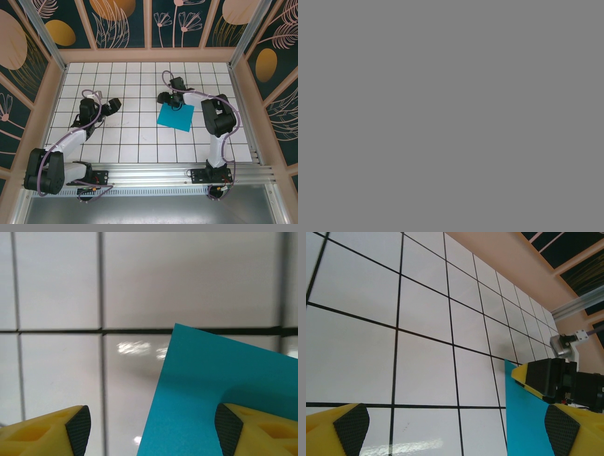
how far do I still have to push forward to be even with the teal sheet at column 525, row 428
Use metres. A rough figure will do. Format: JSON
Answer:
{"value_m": 0.18}
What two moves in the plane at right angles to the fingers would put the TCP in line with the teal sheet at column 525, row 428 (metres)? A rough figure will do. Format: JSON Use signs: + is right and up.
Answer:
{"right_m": 0.14, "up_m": -0.23}
